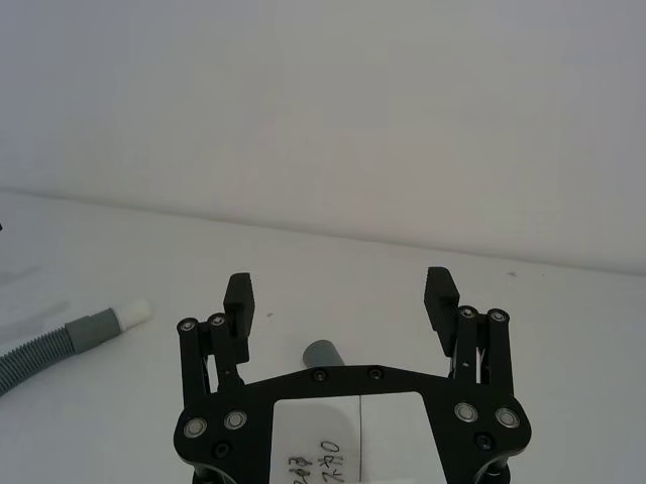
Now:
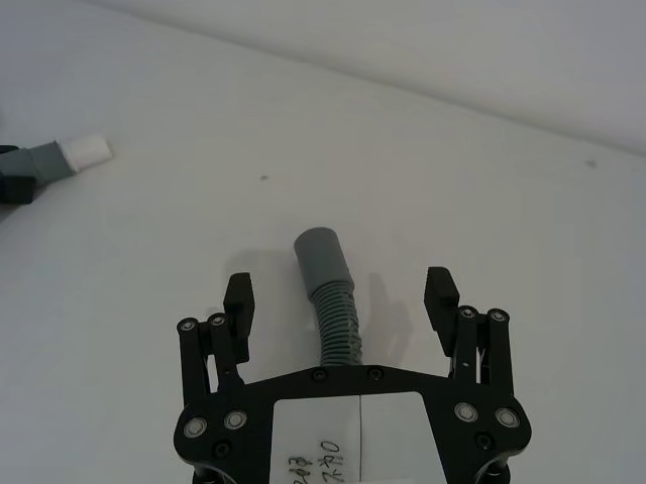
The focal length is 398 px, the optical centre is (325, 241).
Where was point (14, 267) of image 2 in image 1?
[81, 411]
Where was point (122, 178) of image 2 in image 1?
[160, 330]
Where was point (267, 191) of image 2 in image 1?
[275, 324]
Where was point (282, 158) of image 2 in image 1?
[282, 299]
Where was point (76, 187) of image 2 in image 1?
[124, 342]
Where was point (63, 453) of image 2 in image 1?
out of view
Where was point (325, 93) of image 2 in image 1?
[305, 248]
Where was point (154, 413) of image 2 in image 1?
out of view
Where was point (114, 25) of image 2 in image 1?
[137, 220]
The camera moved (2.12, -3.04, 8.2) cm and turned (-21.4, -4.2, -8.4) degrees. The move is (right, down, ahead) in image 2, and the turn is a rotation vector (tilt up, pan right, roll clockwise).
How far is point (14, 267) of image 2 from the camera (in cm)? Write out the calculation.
Match in image 1: (81, 411)
Lens distortion: small
With the camera's turn undone = (81, 411) rotated by (21.4, 4.2, 8.4) degrees = (124, 219)
Disparity in x = 124 − 14 = 110 px
Pixels from centre = 124 − 325 = -201 px
Depth = (focal length × move right − pixels from centre × move ahead) ÷ disparity = (398 × 2.12 − (-201) × 8.2) ÷ 110 = (843.76 − (-1648.2)) ÷ 110 = 2491.96 ÷ 110 = 22.7 cm
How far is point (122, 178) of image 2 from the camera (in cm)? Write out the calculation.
Match in image 1: (160, 330)
Lens distortion: small
With the camera's turn undone = (160, 330) rotated by (21.4, 4.2, 8.4) degrees = (194, 157)
Disparity in x = 194 − 122 = 72 px
Pixels from centre = 194 − 325 = -131 px
Depth = (focal length × move right − pixels from centre × move ahead) ÷ disparity = (398 × 2.12 − (-131) × 8.2) ÷ 72 = (843.76 − (-1074.2)) ÷ 72 = 1917.96 ÷ 72 = 26.6 cm
